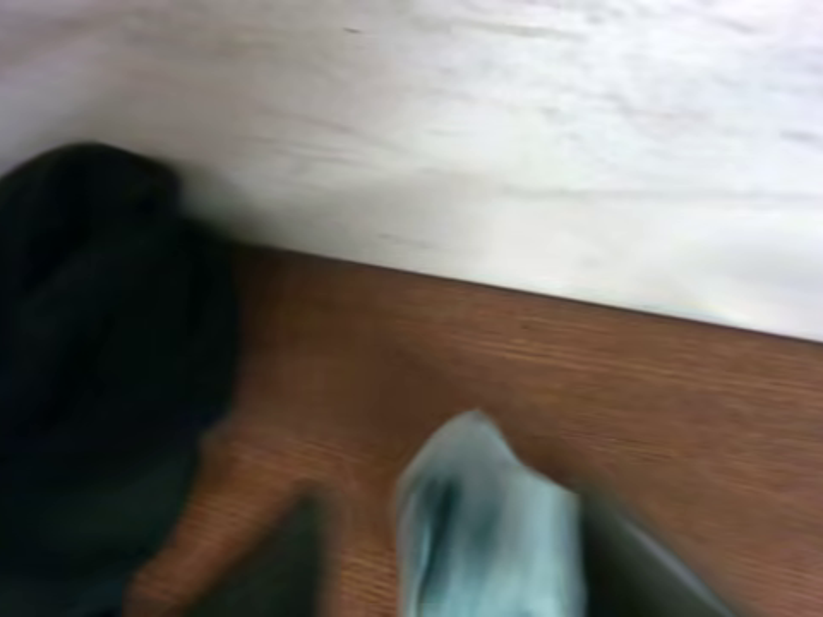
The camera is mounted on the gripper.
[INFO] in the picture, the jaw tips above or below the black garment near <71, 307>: below
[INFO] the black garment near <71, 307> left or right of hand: left
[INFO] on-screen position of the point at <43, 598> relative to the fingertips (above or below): below
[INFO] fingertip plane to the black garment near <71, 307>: 10 cm
